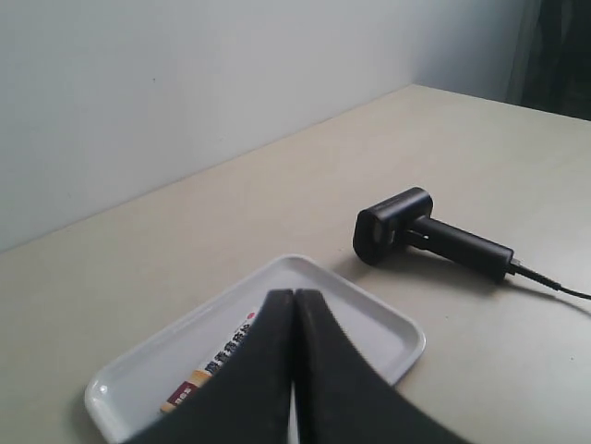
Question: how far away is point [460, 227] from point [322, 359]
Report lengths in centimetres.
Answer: about 52.6 cm

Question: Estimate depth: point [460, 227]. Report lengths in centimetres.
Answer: about 56.8 cm

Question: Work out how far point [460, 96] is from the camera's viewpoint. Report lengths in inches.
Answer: about 38.5 in

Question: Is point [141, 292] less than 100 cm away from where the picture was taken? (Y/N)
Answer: Y

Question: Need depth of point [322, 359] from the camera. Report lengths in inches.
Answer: about 3.2 in

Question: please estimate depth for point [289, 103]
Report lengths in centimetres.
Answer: about 81.3 cm

